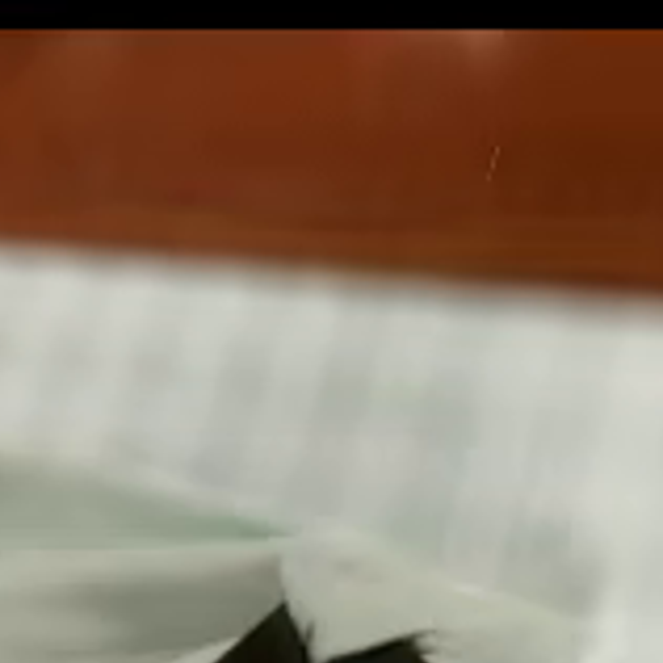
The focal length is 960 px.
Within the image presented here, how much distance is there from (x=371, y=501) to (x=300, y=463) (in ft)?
0.192

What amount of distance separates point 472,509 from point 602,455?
0.087m

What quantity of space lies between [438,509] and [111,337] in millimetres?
294

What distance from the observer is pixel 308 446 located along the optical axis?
661 millimetres

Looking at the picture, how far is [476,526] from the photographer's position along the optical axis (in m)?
0.605

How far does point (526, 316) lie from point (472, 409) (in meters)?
0.072

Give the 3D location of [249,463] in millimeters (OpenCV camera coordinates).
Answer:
(-57, 92, 667)

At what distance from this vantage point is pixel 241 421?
684 millimetres

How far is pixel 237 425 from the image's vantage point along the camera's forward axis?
2.242ft

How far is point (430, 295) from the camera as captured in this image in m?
0.678

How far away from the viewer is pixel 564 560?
580mm

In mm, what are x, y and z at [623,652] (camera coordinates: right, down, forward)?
(170, 187, 550)

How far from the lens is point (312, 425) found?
66.7cm

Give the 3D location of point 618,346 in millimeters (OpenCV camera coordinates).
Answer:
(182, 10, 617)

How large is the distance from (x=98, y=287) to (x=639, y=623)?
472 millimetres

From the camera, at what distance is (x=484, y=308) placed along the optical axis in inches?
26.04

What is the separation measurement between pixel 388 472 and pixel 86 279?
30.6 centimetres

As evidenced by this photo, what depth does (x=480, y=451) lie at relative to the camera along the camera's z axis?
2.048ft
